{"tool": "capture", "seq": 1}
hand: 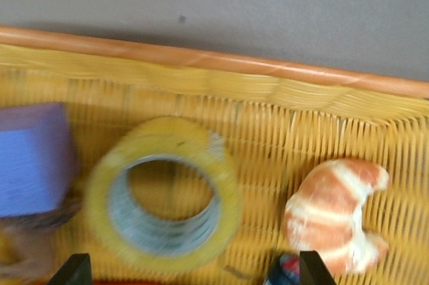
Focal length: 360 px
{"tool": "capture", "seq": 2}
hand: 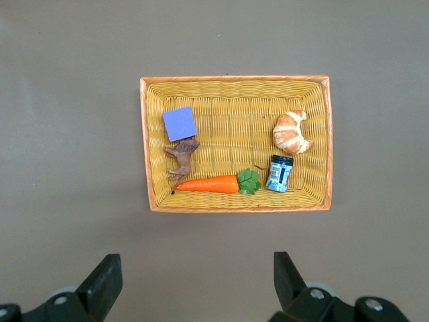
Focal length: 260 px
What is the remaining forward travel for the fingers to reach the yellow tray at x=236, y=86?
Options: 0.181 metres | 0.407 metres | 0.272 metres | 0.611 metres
0.407 metres
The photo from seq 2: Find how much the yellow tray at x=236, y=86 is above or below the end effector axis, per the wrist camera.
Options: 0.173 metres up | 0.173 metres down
0.173 metres up
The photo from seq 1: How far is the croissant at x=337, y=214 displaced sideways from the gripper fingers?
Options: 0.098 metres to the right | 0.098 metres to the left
0.098 metres to the right
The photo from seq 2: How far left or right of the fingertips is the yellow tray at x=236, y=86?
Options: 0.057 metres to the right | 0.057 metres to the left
0.057 metres to the right
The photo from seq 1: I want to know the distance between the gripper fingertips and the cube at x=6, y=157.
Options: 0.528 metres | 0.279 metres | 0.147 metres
0.147 metres
